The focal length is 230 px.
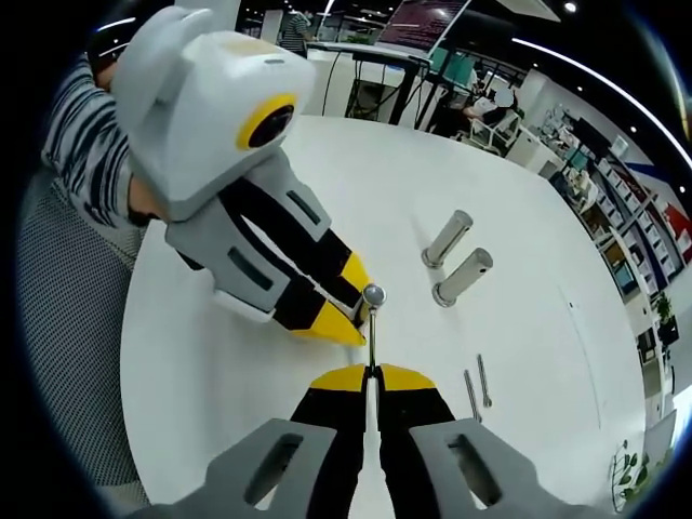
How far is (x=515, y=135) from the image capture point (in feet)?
7.795

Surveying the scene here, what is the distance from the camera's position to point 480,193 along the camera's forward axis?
14.16 inches

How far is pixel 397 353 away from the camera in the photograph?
0.168 metres

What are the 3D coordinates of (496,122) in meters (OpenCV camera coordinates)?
(1.427, -1.477, 1.724)

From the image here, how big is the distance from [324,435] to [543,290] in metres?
0.351

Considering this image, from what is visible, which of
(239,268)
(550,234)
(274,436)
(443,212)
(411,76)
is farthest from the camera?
(411,76)

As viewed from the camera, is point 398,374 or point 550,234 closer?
point 398,374

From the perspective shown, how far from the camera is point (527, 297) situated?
0.239m

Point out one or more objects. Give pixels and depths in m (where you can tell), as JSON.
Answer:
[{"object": "thin cotter pin", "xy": [370, 341]}, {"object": "held pin", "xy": [373, 295], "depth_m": 0.119}]

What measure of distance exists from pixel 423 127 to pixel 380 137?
6.181ft

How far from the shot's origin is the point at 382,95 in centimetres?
178.8

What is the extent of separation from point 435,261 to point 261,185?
17.5cm

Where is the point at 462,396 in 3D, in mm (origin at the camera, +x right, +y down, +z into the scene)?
(86, 110, 155)

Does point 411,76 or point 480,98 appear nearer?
point 411,76

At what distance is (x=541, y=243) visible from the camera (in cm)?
33.4

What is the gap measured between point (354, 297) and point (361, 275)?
0.015 m

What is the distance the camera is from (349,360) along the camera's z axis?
0.156 m

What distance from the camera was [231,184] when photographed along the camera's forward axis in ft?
0.325
